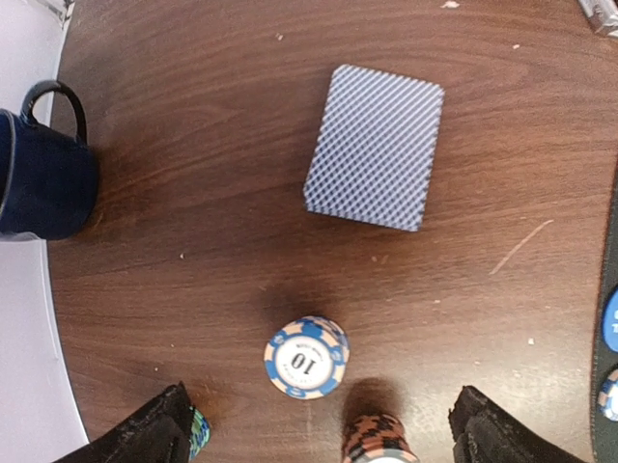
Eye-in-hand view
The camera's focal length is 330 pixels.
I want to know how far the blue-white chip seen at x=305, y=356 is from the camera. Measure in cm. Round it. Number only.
15
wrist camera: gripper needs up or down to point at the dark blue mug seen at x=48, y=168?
up
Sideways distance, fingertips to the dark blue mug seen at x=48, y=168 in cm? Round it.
18 to the left
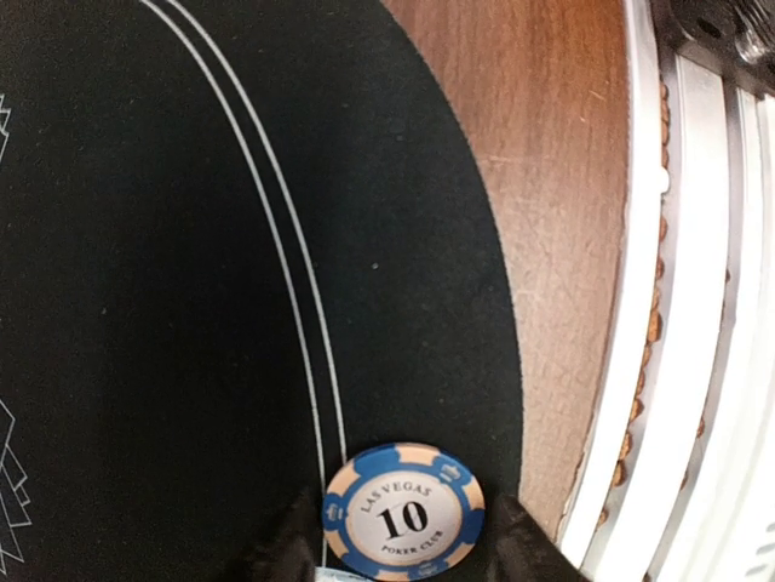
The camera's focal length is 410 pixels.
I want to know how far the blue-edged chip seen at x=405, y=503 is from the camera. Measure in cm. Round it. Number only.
9
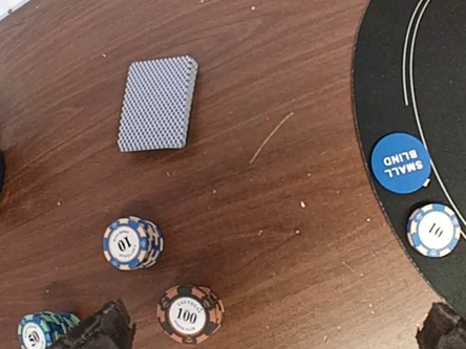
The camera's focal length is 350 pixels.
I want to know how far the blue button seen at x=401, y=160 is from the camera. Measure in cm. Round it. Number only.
26
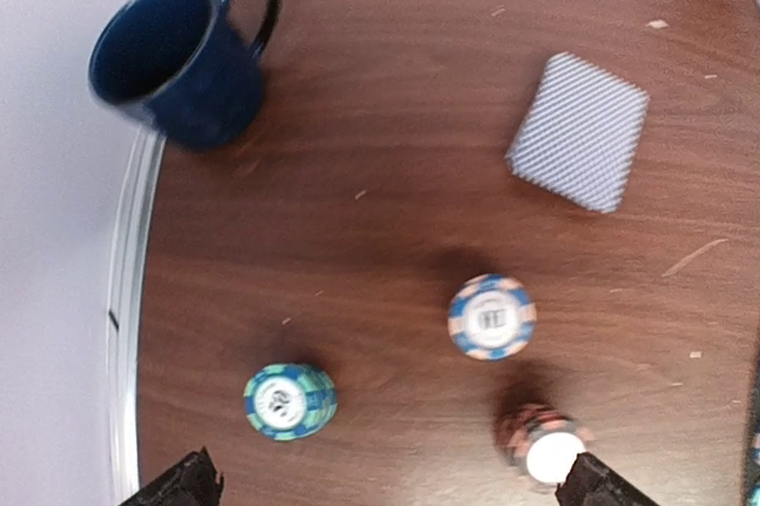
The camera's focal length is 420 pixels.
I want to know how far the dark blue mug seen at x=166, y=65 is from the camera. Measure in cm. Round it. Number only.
24
